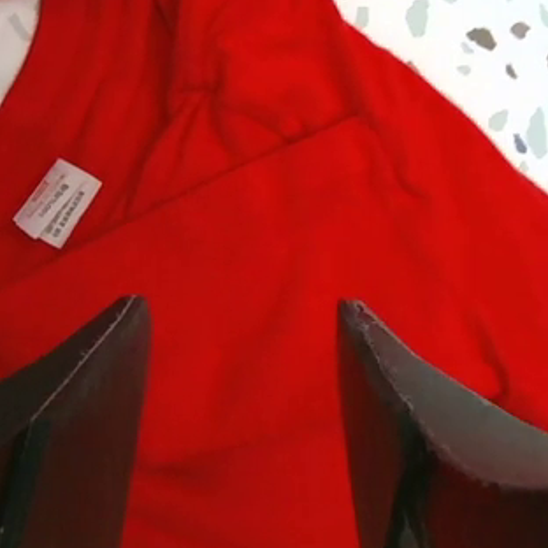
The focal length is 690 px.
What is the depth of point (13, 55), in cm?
23.3
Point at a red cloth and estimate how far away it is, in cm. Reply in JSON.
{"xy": [285, 173], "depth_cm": 27.2}
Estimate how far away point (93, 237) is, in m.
0.23
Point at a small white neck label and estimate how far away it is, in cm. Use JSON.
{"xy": [65, 194], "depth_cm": 23.2}
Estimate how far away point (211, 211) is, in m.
0.25
